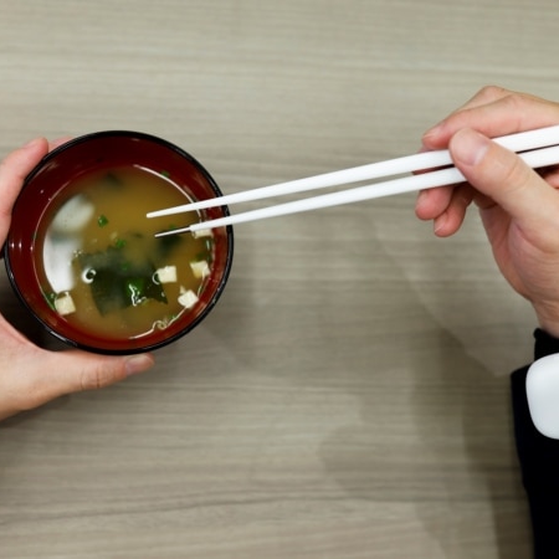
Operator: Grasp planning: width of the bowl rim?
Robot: approx. 10.8 cm
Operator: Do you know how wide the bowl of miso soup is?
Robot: approx. 11.6 cm
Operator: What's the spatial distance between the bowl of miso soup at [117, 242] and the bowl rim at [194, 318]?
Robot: approx. 7.3 cm
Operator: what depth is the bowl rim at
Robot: approx. 42.8 cm
